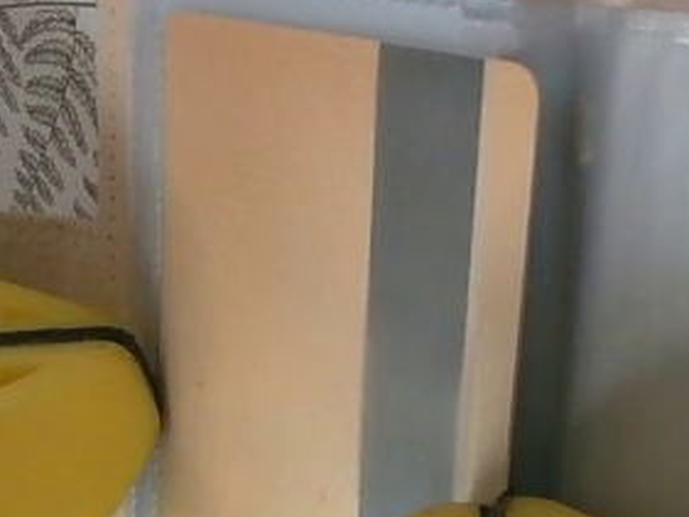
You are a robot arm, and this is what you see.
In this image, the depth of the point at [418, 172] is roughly 9.1cm.
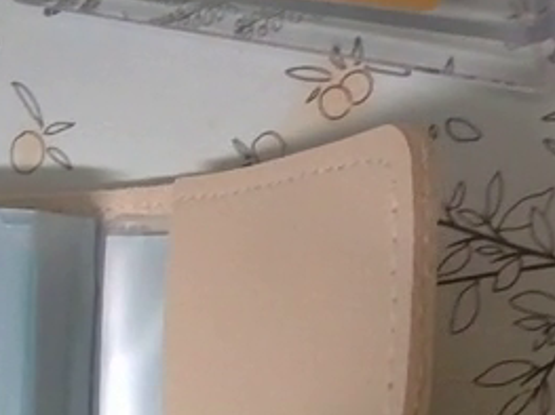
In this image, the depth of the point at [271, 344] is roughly 10.9cm.
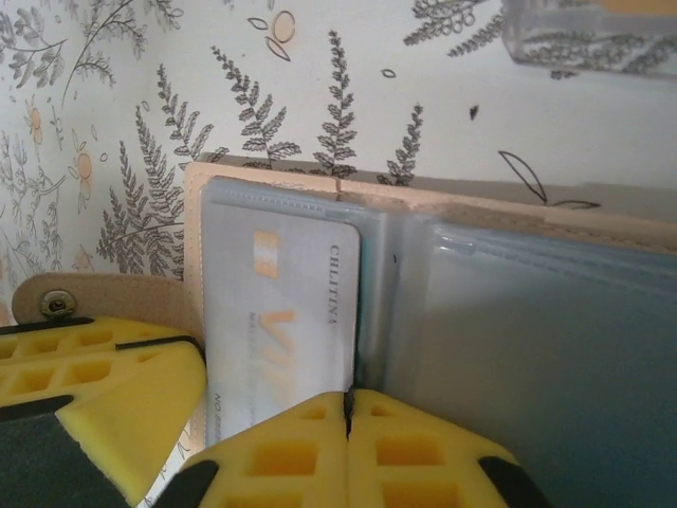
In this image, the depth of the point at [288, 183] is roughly 10.4cm.
